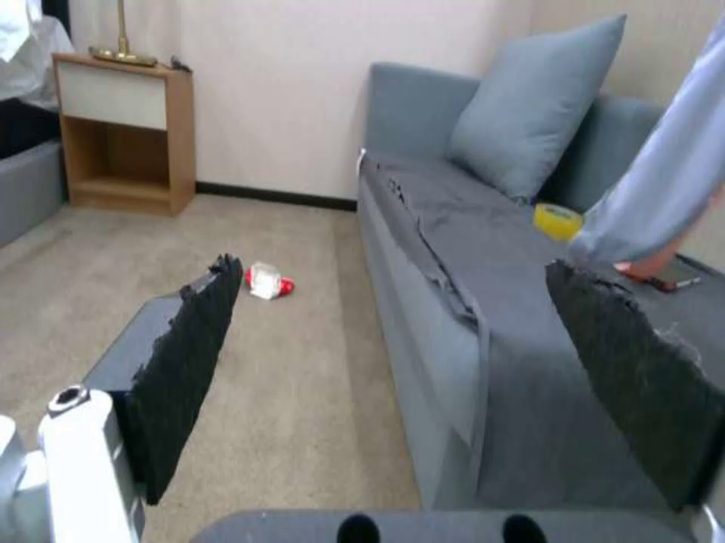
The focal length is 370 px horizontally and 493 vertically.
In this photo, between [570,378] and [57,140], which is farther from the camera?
[57,140]

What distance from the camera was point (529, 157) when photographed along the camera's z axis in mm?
1167

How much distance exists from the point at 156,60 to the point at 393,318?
4.395ft

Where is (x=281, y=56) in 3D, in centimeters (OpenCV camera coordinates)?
(-39.2, -77.1, 173.9)

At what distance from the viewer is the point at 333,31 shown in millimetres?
1733

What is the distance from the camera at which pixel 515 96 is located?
1.297 metres

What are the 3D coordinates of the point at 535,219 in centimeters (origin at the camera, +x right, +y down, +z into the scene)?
(46.7, -10.9, 99.5)

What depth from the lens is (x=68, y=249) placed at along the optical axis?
1207 millimetres

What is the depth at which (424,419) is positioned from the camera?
68.7 cm

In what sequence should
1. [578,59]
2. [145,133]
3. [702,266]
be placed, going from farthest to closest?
[145,133], [578,59], [702,266]

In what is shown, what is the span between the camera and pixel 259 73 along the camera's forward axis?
5.726ft

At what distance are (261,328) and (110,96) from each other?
982mm

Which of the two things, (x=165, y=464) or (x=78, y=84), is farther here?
(x=78, y=84)

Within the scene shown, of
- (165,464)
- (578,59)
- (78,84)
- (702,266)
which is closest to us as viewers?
(165,464)

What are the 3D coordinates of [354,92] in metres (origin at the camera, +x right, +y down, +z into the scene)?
(-0.045, -0.673, 1.821)

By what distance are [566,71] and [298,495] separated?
1.194m

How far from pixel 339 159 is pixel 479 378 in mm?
1539

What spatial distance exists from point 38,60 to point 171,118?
0.407 m

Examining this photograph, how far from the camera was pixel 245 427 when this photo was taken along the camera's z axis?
758 millimetres

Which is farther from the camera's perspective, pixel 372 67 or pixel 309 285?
pixel 372 67

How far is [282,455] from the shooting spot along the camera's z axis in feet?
2.368

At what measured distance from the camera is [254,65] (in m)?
1.735

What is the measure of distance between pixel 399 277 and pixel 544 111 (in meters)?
0.723
